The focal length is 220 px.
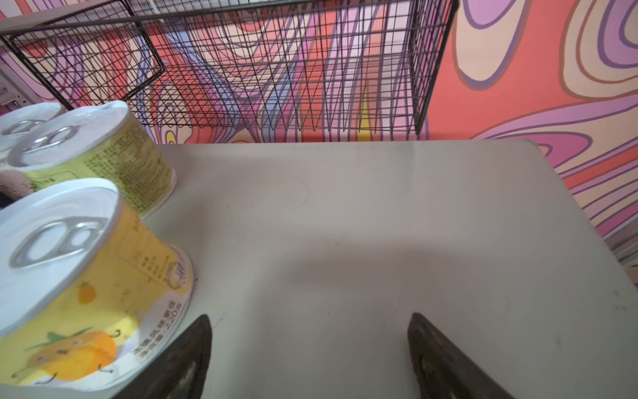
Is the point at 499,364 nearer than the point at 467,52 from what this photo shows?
Yes

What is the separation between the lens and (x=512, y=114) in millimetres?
320

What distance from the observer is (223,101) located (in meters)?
0.42

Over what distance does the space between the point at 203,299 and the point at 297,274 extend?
55 mm

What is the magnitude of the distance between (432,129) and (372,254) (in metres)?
0.32

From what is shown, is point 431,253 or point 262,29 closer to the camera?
point 431,253

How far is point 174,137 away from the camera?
51.8 cm

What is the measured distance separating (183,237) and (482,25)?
1.254ft

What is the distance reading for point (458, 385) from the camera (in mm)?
64

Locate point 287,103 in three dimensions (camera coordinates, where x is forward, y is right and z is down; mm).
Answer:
(396, -32, -157)

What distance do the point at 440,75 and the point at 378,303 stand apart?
0.32 meters

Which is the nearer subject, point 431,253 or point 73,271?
point 73,271

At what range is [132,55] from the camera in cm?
39.8

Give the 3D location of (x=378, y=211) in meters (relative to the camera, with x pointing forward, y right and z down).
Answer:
(0.148, 0.048, 0.008)

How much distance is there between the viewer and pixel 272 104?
0.40 metres

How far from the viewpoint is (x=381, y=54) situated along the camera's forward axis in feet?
1.01

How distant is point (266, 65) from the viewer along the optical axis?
359mm
